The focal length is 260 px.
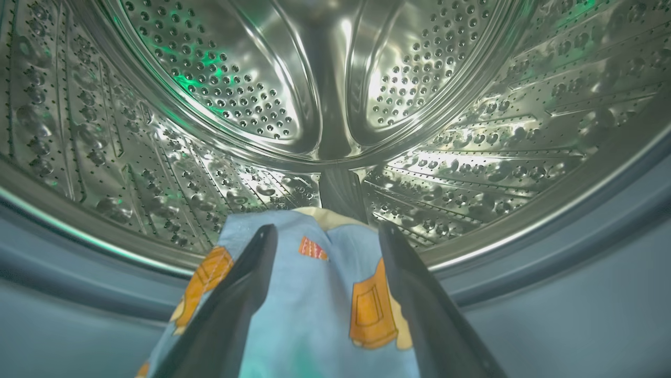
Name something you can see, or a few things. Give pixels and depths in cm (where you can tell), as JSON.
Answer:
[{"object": "light blue printed garment", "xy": [314, 304]}, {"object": "grey-blue gasket", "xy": [576, 273], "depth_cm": 10.9}]

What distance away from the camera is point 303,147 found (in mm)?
387

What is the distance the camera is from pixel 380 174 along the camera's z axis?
36.2cm

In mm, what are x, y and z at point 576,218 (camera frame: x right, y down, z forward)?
(115, 9, 118)

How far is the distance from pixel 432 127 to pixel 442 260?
0.227m

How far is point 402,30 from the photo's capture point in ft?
1.025

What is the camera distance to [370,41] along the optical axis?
0.318 meters

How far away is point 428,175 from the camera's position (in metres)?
0.316

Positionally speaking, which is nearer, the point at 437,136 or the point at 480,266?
the point at 480,266

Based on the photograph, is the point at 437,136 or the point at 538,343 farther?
the point at 437,136

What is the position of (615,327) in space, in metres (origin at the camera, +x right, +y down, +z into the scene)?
(0.107, 0.049, 0.091)

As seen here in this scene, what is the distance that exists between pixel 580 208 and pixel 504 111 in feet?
0.610

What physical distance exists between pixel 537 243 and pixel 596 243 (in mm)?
23

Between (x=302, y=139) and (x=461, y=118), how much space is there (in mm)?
215

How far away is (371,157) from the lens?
37.4 centimetres

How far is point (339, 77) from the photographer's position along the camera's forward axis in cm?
33.6

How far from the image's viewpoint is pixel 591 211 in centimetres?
11.4

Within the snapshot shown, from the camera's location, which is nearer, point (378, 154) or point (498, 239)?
point (498, 239)
